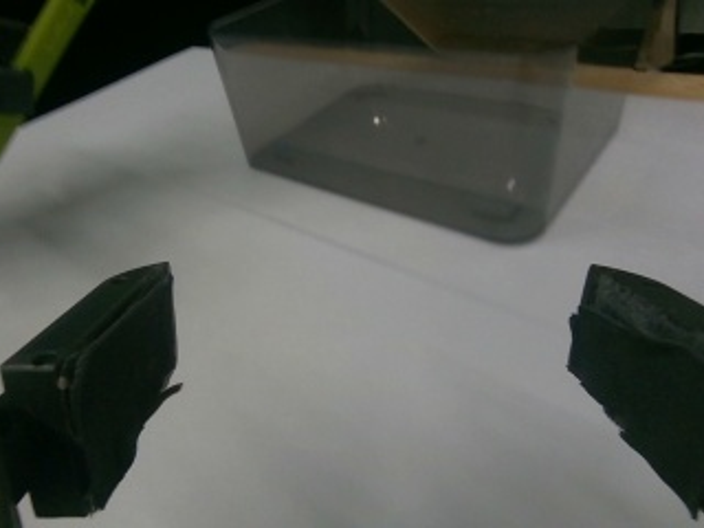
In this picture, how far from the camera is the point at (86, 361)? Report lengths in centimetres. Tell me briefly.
That's 6.1 centimeters.
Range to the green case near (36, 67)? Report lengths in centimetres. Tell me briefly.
Around 23.7 centimeters.
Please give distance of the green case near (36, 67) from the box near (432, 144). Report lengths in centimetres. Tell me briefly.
Looks like 20.9 centimeters.
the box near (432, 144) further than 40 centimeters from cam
No.
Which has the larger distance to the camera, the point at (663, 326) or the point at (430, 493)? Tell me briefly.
The point at (430, 493) is the more distant one.
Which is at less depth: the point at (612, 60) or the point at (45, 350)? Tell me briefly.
The point at (45, 350), it seems.
